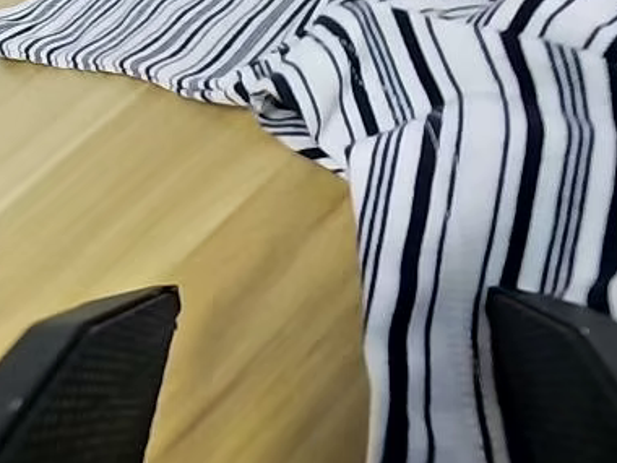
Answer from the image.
the point at 135,86 observed depth (inches): 7.6
measured depth of the point at 338,345 (inches): 4.4
farther item, the point at 38,246 vs the point at 133,338: point at 38,246
est. distance the point at 338,345 to the point at 133,338 (inches): 1.9
range the point at 306,10 to the point at 509,90 (inches): 3.5
